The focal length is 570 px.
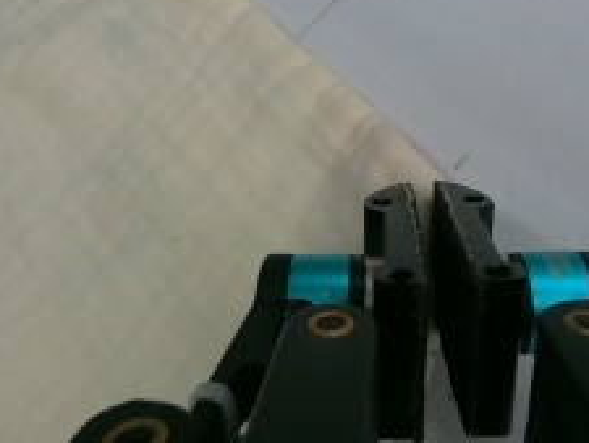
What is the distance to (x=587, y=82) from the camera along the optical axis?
4.53 inches

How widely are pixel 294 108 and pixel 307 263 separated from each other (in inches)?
2.29

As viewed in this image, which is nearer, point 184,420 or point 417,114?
point 184,420

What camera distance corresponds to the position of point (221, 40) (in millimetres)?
150

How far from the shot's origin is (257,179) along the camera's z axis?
0.430 ft

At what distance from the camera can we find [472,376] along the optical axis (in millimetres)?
76

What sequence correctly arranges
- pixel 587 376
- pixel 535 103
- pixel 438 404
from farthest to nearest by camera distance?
1. pixel 535 103
2. pixel 438 404
3. pixel 587 376

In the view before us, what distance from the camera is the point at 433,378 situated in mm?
88

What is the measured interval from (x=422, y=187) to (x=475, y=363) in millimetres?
50

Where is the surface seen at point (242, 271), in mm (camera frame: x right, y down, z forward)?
(-11, 10, 123)

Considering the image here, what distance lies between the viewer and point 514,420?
0.279 feet

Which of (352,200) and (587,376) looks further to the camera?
(352,200)

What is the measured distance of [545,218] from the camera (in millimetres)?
107

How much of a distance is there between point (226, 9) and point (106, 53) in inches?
1.39

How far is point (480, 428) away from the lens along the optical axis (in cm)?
7.8

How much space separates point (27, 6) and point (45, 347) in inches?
4.19

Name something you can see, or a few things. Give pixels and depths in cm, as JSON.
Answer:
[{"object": "cloth", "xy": [45, 161], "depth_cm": 15.2}]

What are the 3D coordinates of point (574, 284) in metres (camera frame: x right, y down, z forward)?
(0.039, 0.009, 0.075)
